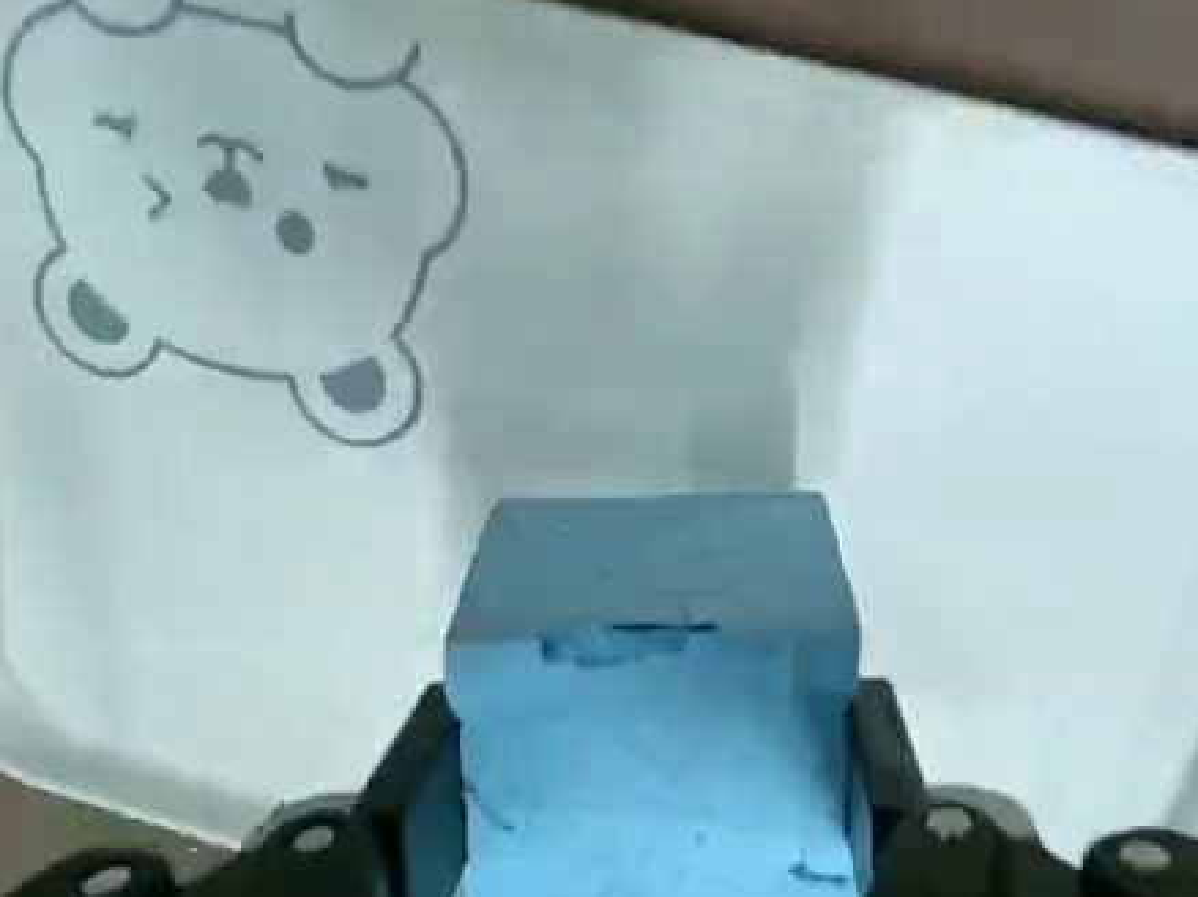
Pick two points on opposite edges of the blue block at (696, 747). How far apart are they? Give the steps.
Physical span ≈ 4.8 cm
Edge pixels: (463, 747), (846, 747)
Apparent span = 846 − 463 = 383 px
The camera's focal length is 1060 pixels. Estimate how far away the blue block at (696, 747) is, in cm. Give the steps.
Distance = focal length × physical span / apparent span = 1060 × 4.8 / 383 = 13.3 cm
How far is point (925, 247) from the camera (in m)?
0.196
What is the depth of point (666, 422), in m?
0.217
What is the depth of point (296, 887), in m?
0.098
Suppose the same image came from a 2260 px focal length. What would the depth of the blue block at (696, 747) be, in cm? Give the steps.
Distance = focal length × physical span / apparent span = 2260 × 4.8 / 383 = 28.3 cm
